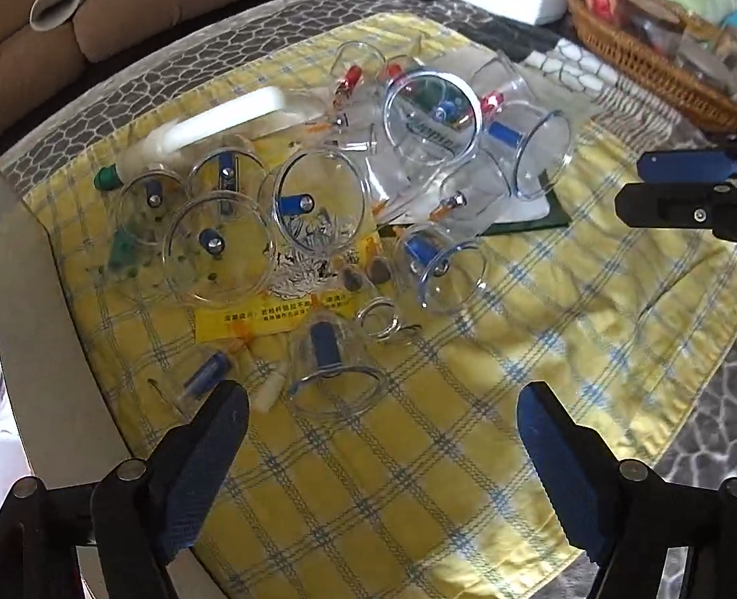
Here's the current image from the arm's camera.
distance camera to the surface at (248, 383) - 9 inches
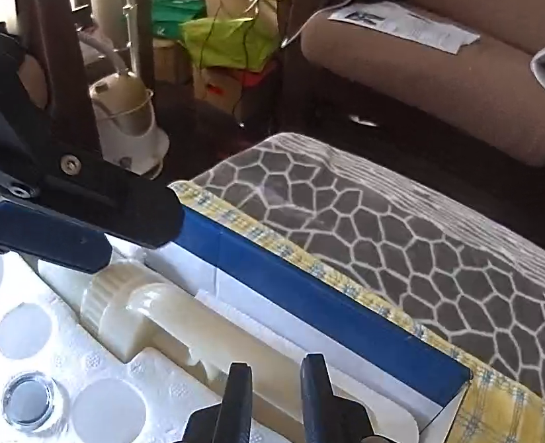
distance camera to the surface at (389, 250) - 12 inches
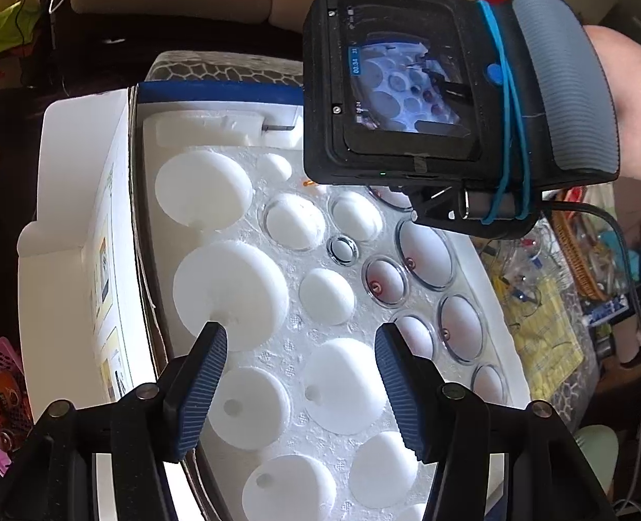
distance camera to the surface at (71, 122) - 7 inches
